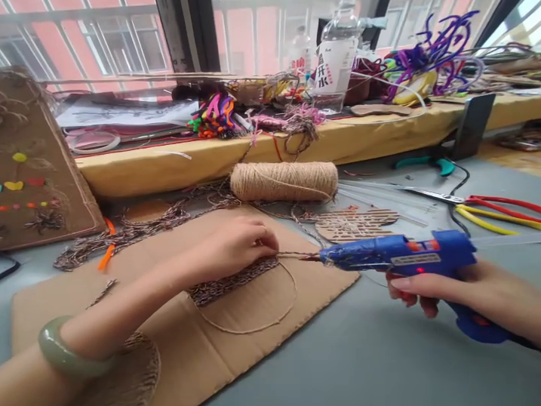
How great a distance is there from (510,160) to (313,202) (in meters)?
0.46

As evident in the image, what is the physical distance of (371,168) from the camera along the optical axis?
1.734ft

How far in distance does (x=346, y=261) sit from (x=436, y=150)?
0.52 metres

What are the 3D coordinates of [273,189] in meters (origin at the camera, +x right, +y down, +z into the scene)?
(0.002, -0.027, 0.366)

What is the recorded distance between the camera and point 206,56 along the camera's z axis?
0.75 m

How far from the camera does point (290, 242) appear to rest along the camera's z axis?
1.060 ft

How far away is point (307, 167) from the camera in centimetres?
37.3

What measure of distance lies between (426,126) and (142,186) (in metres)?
0.56

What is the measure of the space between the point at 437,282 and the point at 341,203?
0.792 feet

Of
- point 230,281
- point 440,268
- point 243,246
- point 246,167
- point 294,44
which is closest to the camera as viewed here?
point 440,268

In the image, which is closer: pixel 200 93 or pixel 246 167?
pixel 246 167

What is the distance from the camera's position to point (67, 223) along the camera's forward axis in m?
0.31

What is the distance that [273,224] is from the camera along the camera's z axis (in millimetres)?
357

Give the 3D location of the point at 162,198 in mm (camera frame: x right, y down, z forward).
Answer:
(-201, -10, 412)

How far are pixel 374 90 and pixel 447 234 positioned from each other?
0.60 meters

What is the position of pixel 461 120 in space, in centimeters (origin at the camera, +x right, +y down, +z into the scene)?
(35.7, -21.2, 52.3)

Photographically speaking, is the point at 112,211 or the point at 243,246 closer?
the point at 243,246

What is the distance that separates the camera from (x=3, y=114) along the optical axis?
0.25 m

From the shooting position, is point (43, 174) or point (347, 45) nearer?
point (43, 174)

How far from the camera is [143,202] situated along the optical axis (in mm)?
400

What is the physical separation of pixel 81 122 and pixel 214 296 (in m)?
0.44

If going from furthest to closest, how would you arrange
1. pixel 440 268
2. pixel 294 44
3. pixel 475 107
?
pixel 294 44
pixel 475 107
pixel 440 268

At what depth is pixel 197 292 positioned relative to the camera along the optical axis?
0.818 ft
